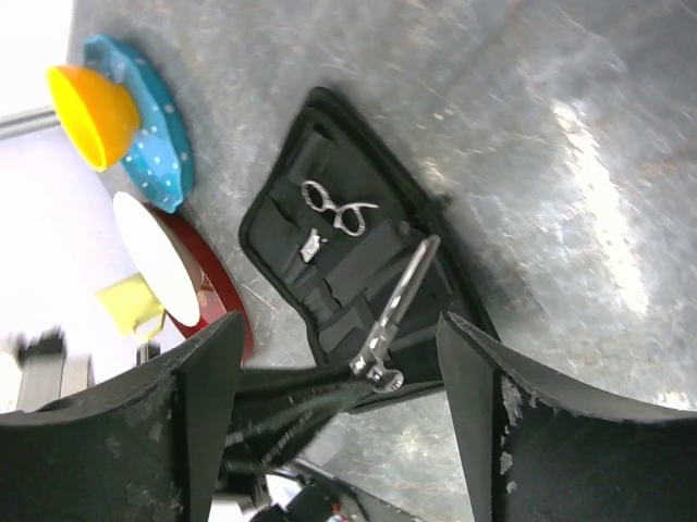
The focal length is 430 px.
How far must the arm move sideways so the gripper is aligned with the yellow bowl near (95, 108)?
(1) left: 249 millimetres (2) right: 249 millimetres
(1)
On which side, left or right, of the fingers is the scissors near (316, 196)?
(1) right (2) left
(2)
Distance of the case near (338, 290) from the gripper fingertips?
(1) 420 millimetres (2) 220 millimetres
(2)
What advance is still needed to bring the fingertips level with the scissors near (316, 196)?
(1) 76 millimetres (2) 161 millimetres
(2)
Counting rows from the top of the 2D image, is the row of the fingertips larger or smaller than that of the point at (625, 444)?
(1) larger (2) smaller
(2)
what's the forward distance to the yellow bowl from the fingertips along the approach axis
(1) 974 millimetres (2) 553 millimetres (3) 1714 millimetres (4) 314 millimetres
(4)
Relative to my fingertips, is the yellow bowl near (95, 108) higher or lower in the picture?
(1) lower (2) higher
(2)
